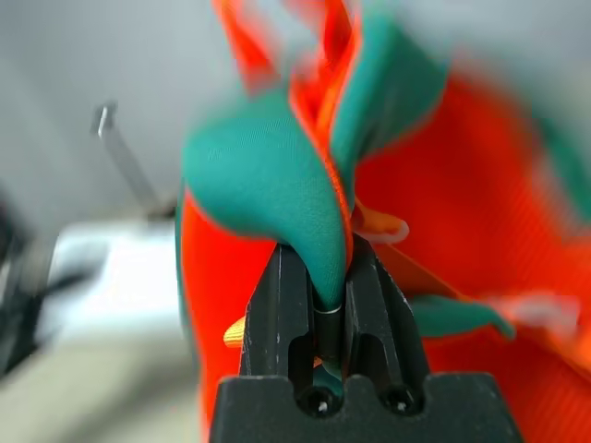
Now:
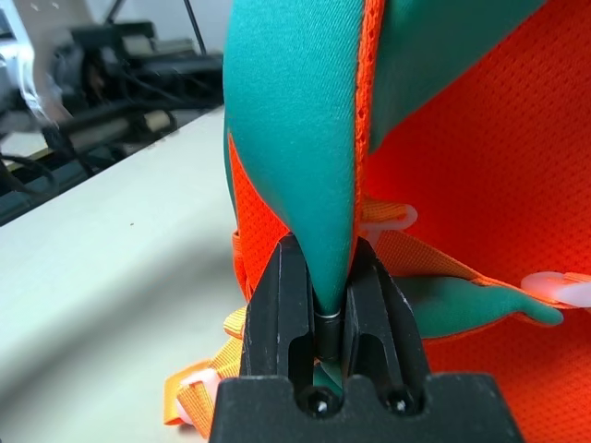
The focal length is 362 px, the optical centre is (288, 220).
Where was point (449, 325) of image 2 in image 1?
moved
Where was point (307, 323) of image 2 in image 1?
on the gripper
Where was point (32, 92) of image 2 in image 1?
out of view
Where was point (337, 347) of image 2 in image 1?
on the gripper
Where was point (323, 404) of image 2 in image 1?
on the gripper
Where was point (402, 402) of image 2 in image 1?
on the gripper
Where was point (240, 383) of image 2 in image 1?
on the gripper
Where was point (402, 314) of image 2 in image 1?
on the gripper
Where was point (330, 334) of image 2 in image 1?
on the gripper
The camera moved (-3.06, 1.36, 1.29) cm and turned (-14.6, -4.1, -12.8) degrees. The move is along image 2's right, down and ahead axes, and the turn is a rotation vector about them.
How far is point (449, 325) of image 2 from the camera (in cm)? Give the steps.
In image 1: it moved, so can't triangulate
Depth ≈ 11.7 cm
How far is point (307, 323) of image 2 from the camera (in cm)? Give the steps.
In image 1: it moves with the camera, so can't triangulate
Depth ≈ 7.8 cm
